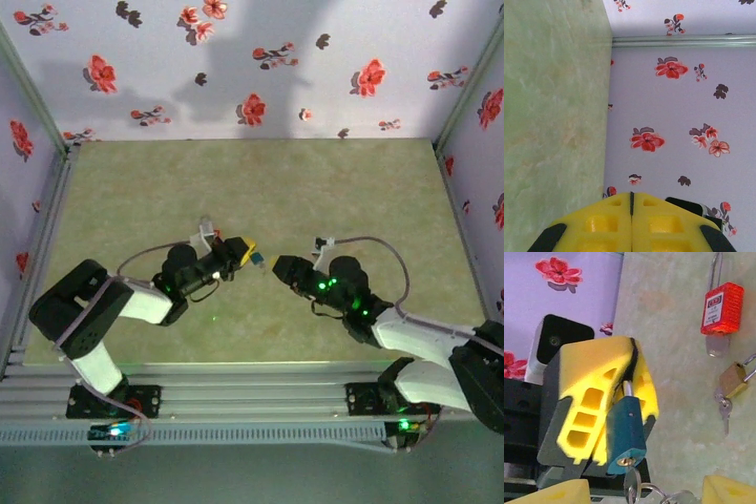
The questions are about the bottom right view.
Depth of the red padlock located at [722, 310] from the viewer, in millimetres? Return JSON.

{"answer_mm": 292}

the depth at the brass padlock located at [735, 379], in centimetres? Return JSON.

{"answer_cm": 27.2}

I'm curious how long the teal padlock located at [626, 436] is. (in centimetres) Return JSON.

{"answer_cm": 3.7}

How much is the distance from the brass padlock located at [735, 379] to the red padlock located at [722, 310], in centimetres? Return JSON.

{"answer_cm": 6.9}

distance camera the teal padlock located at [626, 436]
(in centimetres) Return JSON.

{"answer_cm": 12.0}

